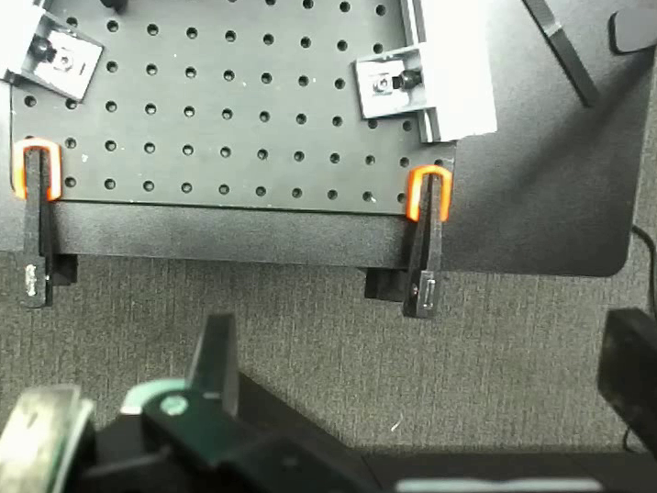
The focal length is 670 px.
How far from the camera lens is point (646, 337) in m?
0.147

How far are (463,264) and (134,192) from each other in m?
0.249

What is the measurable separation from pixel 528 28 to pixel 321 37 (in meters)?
0.157

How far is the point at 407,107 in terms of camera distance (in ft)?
1.566

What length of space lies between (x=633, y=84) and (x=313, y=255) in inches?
10.99

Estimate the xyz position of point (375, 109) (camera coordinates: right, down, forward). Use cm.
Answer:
(3.3, -9.6, 48.0)

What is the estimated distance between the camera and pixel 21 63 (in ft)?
1.380

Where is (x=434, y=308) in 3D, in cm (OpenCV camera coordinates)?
(7.3, 4.3, 46.8)

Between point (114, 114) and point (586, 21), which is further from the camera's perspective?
point (586, 21)

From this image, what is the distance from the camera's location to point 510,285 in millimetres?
1368

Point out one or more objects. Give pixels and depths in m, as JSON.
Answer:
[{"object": "holed plate", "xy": [168, 165], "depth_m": 0.462}]

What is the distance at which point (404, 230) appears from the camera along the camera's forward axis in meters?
0.507

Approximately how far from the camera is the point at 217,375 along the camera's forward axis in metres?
0.126

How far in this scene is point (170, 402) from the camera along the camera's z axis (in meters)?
0.114

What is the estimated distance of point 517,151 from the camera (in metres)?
0.517

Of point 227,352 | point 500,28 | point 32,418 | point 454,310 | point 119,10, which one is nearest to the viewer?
point 32,418

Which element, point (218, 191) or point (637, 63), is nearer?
point (218, 191)

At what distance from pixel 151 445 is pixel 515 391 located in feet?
4.511
